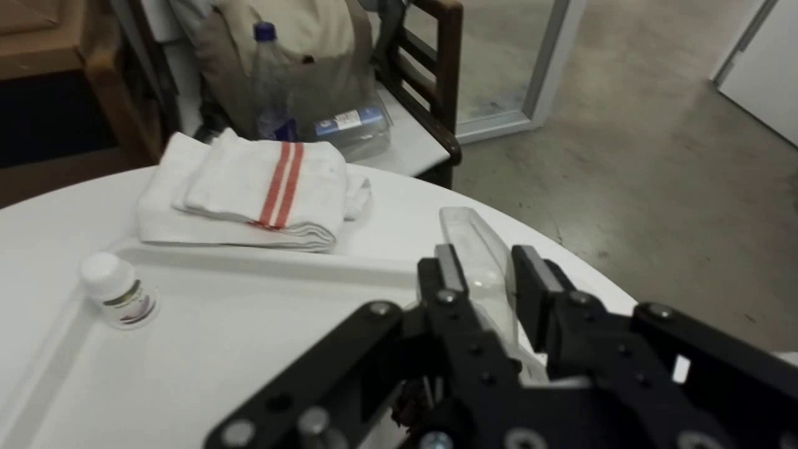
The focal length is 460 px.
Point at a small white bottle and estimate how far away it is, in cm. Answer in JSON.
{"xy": [121, 294], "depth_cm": 37.7}
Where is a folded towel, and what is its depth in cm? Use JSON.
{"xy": [249, 187], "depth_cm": 44.6}
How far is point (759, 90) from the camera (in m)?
2.010
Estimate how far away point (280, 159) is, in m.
0.485
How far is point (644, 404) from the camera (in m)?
0.083
